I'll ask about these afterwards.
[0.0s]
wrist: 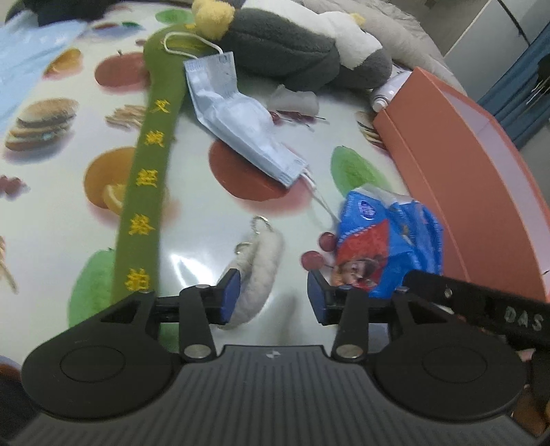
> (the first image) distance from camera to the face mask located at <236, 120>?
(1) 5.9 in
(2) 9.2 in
(2) 9.2 in
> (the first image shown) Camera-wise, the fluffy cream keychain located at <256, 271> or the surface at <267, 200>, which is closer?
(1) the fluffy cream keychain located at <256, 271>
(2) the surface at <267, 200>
(1) the fluffy cream keychain located at <256, 271>
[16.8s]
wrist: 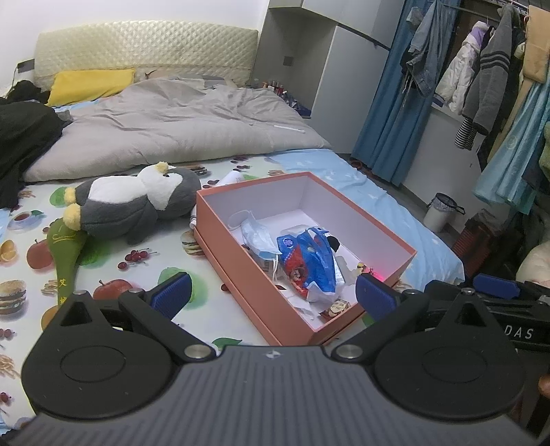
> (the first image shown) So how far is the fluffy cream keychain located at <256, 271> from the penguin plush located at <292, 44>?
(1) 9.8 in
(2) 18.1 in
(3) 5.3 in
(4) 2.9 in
(1) 9.8 in
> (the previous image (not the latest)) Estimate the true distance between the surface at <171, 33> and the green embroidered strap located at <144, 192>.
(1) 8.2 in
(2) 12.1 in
(1) 8.2 in
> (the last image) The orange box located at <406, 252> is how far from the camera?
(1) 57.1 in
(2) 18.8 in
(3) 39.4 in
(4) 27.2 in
(2) 18.8 in
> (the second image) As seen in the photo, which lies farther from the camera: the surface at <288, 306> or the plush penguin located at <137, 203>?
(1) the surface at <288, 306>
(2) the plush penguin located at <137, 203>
(2) the plush penguin located at <137, 203>
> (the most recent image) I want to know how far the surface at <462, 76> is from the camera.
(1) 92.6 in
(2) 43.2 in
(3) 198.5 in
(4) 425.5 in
(2) 43.2 in
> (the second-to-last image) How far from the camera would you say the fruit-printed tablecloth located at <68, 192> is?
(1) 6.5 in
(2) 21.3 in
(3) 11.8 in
(1) 6.5 in
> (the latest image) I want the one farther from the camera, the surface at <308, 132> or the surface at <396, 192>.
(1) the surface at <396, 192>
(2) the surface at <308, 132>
(1) the surface at <396, 192>
